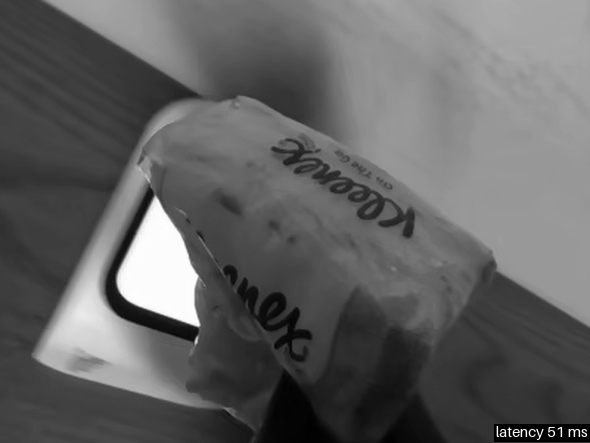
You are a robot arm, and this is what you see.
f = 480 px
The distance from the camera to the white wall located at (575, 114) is 21.1 centimetres.
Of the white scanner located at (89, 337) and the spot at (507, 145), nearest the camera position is the white scanner located at (89, 337).
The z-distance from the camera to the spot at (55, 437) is 22.3 centimetres.
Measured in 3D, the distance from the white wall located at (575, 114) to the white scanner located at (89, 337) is 22.6 centimetres.
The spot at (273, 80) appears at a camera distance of 25.6 centimetres.
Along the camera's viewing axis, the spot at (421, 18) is 19.3 centimetres out.
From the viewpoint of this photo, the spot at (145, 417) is 24.2 centimetres away.
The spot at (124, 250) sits 18.3 centimetres from the camera.
